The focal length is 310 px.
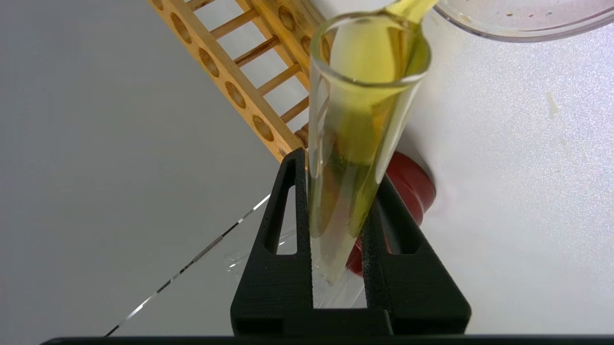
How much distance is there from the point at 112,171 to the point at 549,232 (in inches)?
16.92

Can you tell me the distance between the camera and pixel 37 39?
0.363m

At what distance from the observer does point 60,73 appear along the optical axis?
36.6 centimetres

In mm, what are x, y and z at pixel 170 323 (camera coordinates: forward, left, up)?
(370, 161, -185)

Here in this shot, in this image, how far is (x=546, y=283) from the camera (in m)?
0.235

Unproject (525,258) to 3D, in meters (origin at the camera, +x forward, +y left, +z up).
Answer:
(0.235, -0.170, -0.068)

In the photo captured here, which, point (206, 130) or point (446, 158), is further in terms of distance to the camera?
point (206, 130)

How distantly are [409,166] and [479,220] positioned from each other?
0.228 ft

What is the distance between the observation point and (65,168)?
35.6 cm

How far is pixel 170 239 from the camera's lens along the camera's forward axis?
38.1 centimetres

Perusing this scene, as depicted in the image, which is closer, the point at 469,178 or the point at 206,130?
the point at 469,178

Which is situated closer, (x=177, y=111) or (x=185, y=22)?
(x=185, y=22)

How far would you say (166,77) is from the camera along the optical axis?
405 millimetres

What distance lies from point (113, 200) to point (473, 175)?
0.380 meters

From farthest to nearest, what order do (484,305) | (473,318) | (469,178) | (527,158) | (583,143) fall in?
(473,318)
(484,305)
(469,178)
(527,158)
(583,143)

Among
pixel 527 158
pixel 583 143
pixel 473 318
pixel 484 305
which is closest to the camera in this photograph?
pixel 583 143

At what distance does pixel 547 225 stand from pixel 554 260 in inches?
1.40

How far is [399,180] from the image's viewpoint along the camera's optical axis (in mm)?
247

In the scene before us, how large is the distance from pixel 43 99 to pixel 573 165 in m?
0.494

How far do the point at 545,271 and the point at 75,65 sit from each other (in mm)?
520

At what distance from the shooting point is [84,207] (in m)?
0.357

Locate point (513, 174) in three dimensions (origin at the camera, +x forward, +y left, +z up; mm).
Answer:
(194, -133, -3)

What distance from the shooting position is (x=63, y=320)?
33.8 cm
